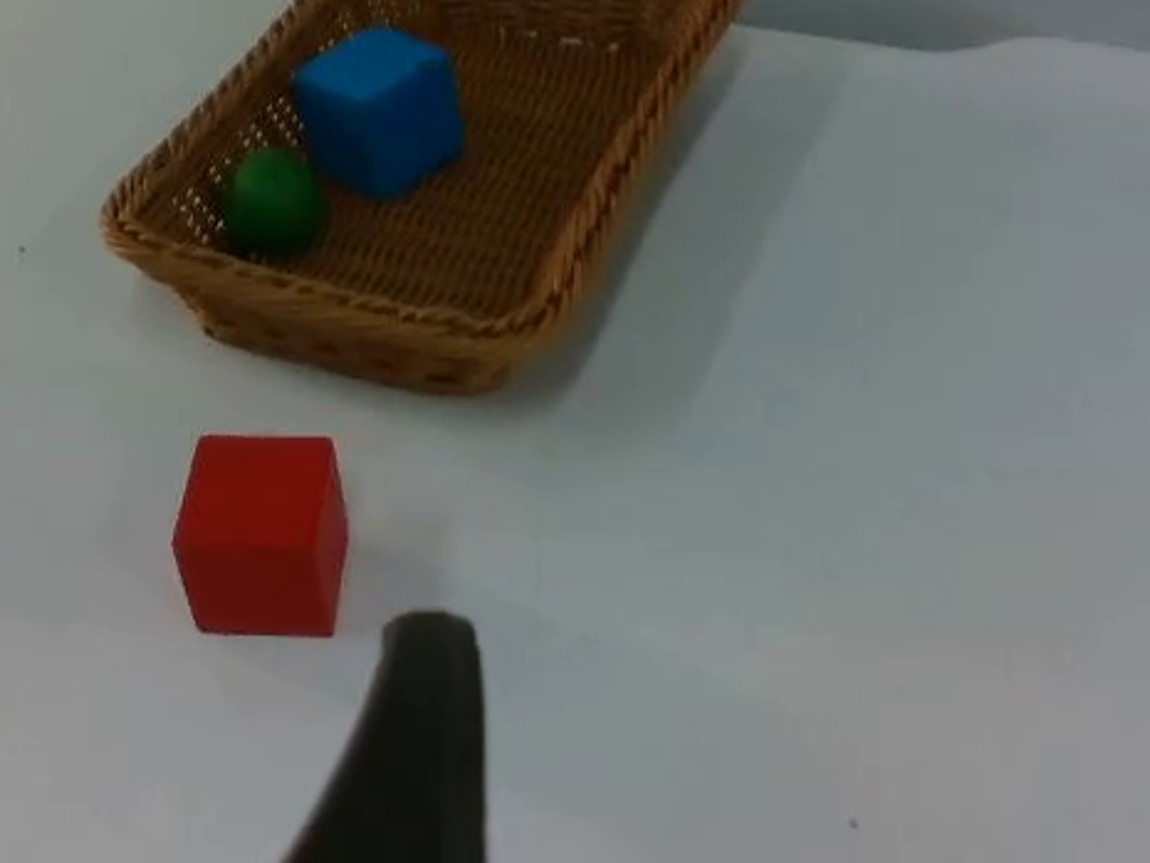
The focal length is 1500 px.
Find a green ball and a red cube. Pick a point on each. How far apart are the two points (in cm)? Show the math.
Green ball: at (275, 206), depth ≈ 61.1 cm
Red cube: at (263, 530), depth ≈ 47.7 cm
Gap in the image plane ≈ 11.2 cm
Depth gap = 61.1 - 47.7 = 13.4 cm
Straight-line distance = √(gap in the image plane² + depth gap²) = √(11.2² + 13.4²) = 17.5 cm
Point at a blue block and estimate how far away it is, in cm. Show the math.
Pixel: (374, 97)
Edge pixels: (364, 34), (396, 194)
Apparent span = √((396 - 364)² + (194 - 34)²) = 163 px
True span ≈ 7.2 cm
Distance from the camera = focal length × true span / apparent span = 1500 × 7.2 / 163 = 66.3 cm
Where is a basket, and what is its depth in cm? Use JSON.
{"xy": [577, 23], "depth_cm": 74.0}
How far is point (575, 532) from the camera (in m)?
0.529
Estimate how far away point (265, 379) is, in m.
0.604
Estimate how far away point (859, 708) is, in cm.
46.7
